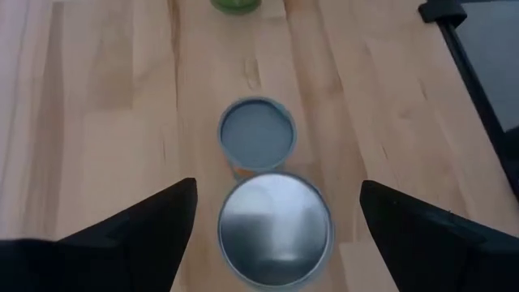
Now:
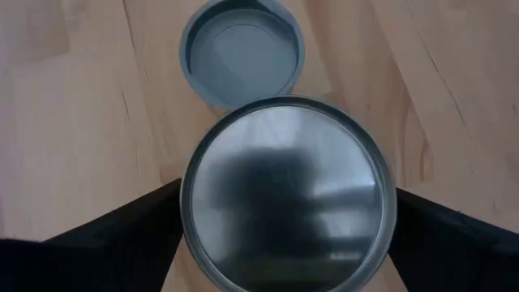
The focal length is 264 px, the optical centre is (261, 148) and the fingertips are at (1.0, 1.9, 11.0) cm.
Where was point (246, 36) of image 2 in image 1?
[260, 122]
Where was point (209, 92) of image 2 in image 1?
[232, 156]
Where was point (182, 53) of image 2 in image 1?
[219, 127]
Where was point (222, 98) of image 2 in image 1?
[240, 160]
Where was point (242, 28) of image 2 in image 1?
[259, 117]
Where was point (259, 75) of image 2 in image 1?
[266, 148]
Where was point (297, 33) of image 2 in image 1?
[293, 126]
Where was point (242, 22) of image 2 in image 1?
[259, 112]
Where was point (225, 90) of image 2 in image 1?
[242, 155]
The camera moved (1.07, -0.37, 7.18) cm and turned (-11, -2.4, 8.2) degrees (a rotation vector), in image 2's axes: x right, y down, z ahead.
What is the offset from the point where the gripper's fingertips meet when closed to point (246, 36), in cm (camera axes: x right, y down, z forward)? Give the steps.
In image 1: (260, 122)
Lens distortion: small
With the camera's turn undone = (260, 122) rotated by (11, 2.4, -8.2) degrees = (264, 69)
Disparity in y = 69 − 36 = 33 px
Pixels from centre = 69 − 148 = -79 px
Depth = (focal length × move down − pixels from centre × move ahead) ÷ disparity = (264 × (-0.37) − (-79) × 7.18) ÷ 33 = (-97.68 − (-567.22)) ÷ 33 = 469.54 ÷ 33 = 14.2 cm
Right of the camera = (x − centre x) × depth ÷ focal length = (246 − 261) × 14.2 ÷ 264 = -0.8 cm
Down from the camera = (y − centre y) × depth ÷ focal length = (36 − 148) × 14.2 ÷ 264 = -6.0 cm
Offset = (right, down, depth) − fingertips = (-0.8, -6.0, 14.2) − (1.0, 1.9, 11.0) = (-1.8, -7.9, 3.2) cm
Between the fingers? no
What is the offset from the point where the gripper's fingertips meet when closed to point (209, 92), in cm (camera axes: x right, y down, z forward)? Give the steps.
In image 1: (232, 156)
Lens distortion: small
With the camera's turn undone = (232, 156) rotated by (11, 2.4, -8.2) degrees = (241, 108)
Disparity in x = 241 − 209 = 32 px
Pixels from centre = 241 − 261 = -20 px
Depth = (focal length × move right − pixels from centre × move ahead) ÷ disparity = (264 × 1.07 − (-20) × 7.18) ÷ 32 = (282.48 − (-143.6)) ÷ 32 = 426.08 ÷ 32 = 13.3 cm
Right of the camera = (x − centre x) × depth ÷ focal length = (209 − 261) × 13.3 ÷ 264 = -2.6 cm
Down from the camera = (y − centre y) × depth ÷ focal length = (92 − 148) × 13.3 ÷ 264 = -2.8 cm
Offset = (right, down, depth) − fingertips = (-2.6, -2.8, 13.3) − (1.0, 1.9, 11.0) = (-3.6, -4.7, 2.3) cm
Between the fingers? no
